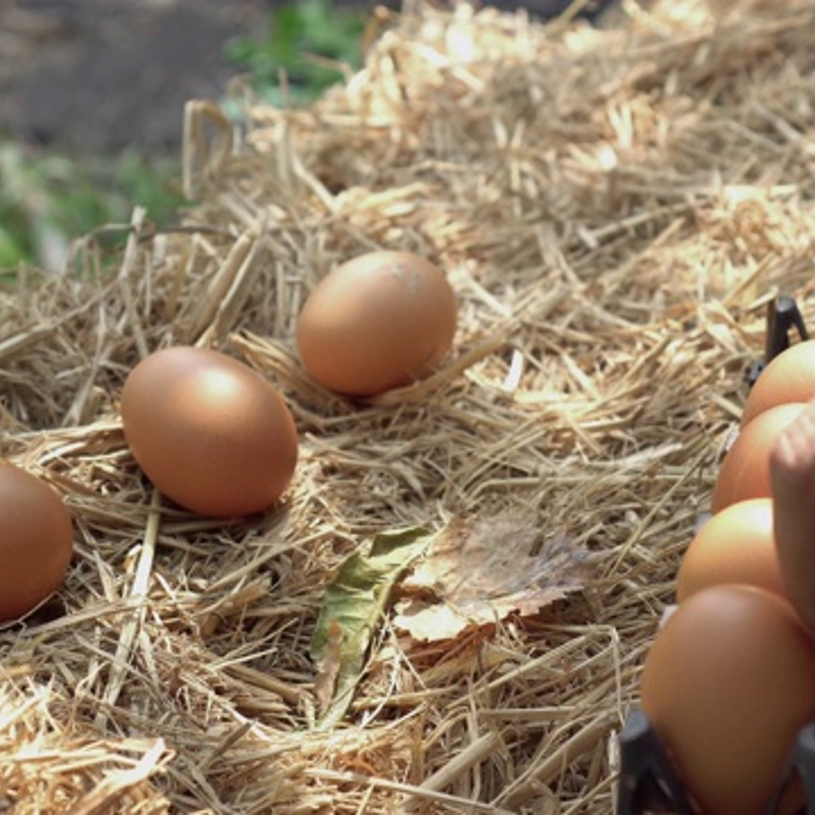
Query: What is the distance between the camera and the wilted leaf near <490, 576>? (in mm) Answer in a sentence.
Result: It's roughly 708 millimetres from the lens.
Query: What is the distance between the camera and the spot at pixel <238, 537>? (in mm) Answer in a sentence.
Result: It's roughly 750 millimetres from the lens.
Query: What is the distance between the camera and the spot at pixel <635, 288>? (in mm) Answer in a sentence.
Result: It's roughly 878 millimetres from the lens.
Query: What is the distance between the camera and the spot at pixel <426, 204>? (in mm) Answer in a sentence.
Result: It's roughly 938 millimetres from the lens.
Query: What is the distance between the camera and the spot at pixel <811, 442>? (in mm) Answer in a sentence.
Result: It's roughly 516 millimetres from the lens.
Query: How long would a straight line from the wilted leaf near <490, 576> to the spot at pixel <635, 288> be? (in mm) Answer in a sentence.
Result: My estimate is 196 millimetres.
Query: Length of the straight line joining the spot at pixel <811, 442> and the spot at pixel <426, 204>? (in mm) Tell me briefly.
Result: Somewhere around 439 millimetres.
